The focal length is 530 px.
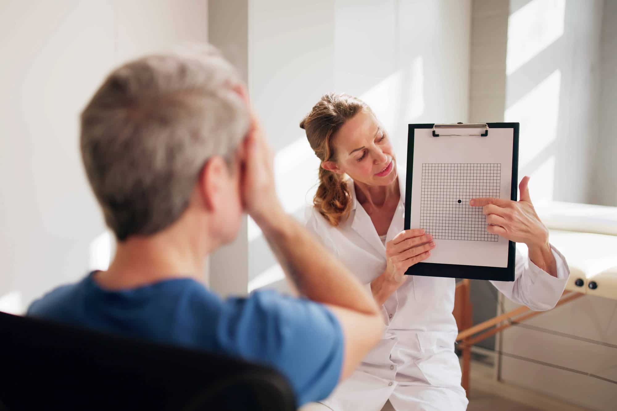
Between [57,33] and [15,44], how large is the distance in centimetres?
13

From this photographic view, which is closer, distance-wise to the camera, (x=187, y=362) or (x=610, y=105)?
(x=187, y=362)

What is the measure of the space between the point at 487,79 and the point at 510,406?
162cm

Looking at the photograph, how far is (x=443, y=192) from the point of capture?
1.29 metres

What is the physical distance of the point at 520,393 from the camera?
258cm

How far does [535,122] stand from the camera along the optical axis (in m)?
2.65

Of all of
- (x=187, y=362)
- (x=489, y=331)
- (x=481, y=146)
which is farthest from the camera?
(x=489, y=331)

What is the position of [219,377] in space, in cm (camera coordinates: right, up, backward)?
(-8, -15, -46)

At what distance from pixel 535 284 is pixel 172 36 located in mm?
1352

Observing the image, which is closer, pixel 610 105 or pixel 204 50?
pixel 204 50

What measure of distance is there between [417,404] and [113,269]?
95 centimetres

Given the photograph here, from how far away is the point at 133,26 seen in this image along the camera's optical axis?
1.64 meters

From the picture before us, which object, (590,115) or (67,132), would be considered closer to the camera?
(67,132)

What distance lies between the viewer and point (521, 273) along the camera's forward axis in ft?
4.42

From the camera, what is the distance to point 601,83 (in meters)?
2.63

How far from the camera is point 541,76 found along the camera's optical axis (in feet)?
8.66

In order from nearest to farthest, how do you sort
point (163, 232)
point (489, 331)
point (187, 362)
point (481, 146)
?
point (187, 362), point (163, 232), point (481, 146), point (489, 331)

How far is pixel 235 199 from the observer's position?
2.02ft

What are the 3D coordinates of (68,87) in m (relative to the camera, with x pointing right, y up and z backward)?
(-0.67, 0.33, -1.47)

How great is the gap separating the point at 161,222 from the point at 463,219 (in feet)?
2.89

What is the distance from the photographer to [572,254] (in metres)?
1.98

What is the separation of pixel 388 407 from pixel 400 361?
0.39 feet

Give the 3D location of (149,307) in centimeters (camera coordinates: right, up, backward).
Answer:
(-17, -11, -56)
